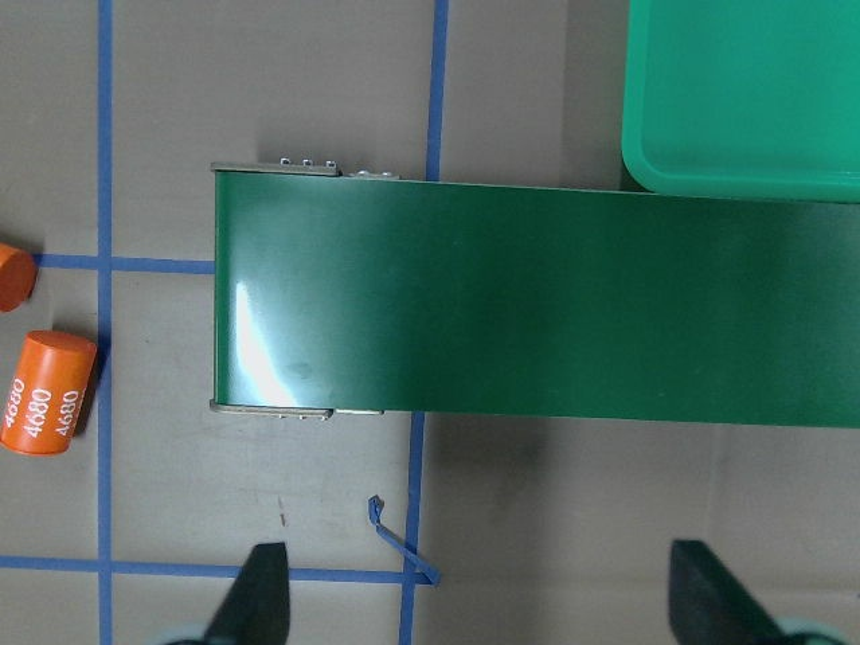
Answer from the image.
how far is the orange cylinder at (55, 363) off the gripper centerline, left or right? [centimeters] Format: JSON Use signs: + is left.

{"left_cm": 27.5}

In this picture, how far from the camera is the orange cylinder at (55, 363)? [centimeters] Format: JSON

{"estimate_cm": 43.0}

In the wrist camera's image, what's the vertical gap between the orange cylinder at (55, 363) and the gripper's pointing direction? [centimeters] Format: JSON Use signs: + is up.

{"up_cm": 0.2}

